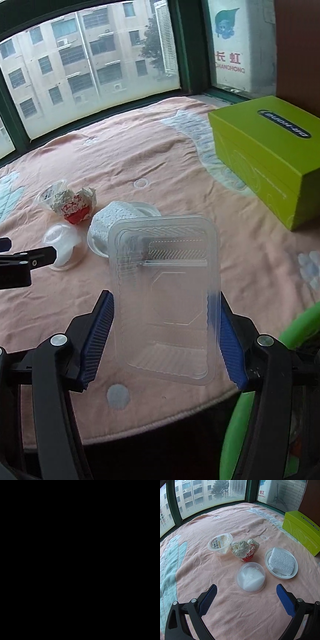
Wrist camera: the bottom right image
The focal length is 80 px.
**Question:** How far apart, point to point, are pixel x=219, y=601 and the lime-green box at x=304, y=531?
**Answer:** 358 millimetres

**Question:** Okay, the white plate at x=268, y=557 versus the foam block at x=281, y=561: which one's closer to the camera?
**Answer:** the foam block

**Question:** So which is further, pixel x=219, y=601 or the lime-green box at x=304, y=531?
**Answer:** the lime-green box at x=304, y=531

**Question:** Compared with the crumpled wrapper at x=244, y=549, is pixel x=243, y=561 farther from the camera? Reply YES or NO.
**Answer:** YES

